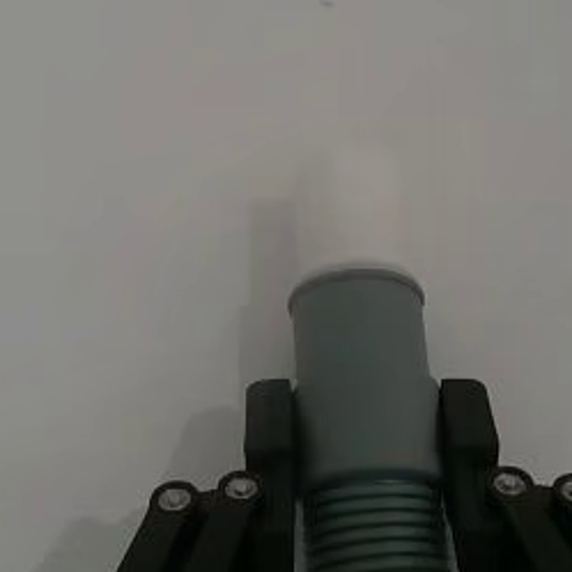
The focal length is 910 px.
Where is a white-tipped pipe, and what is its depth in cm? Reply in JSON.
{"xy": [350, 191], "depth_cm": 17.7}
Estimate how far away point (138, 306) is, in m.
0.190
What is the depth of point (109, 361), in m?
0.184
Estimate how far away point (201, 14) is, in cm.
22.7
